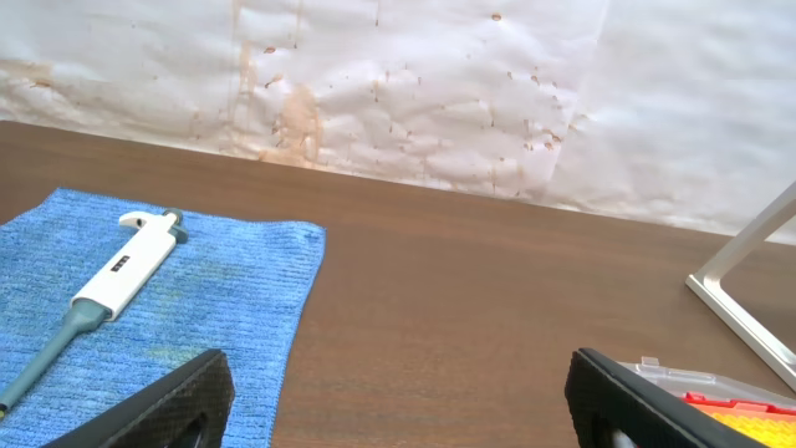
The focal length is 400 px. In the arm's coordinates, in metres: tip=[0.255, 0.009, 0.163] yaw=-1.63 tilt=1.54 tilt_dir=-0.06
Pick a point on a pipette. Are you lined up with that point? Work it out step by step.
Pipette: pixel (118, 274)
Where the gripper would land if lowered vertically: below the image
Offset right in the image ≈ -0.203 m
Offset up in the image ≈ 0.177 m
Image right, in the arm's axes = (cos(yaw), sin(yaw)) = (cos(-1.63), sin(-1.63)) = (-0.059, -0.998)
Image up, in the arm's axes = (-sin(yaw), cos(yaw)) = (0.998, -0.059)
Move = offset right · image right + offset up · image up = -0.203 · (-0.059, -0.998) + 0.177 · (0.998, -0.059) = (0.189, 0.192) m
Target = tip + move = (0.255, 0.009) + (0.189, 0.192) = (0.444, 0.201) m
Distance to move = √(0.189² + 0.192²) = 0.269 m
Lined up (within 0.02 m)? 0.269 ≥ 0.02, so no
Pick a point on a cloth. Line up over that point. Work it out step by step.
Cloth: pixel (238, 299)
Where the gripper would land if lowered vertically: below the image
Offset right in the image ≈ -0.114 m
Offset up in the image ≈ 0.195 m
Image right, in the arm's axes = (cos(yaw), sin(yaw)) = (cos(-1.63), sin(-1.63)) = (-0.059, -0.998)
Image up, in the arm's axes = (-sin(yaw), cos(yaw)) = (0.998, -0.059)
Move = offset right · image right + offset up · image up = -0.114 · (-0.059, -0.998) + 0.195 · (0.998, -0.059) = (0.201, 0.102) m
Target = tip + move = (0.255, 0.009) + (0.201, 0.102) = (0.456, 0.111) m
Distance to move = √(0.201² + 0.102²) = 0.225 m
Lined up before the move (within 0.02 m)? 0.225 ≥ 0.02, so no
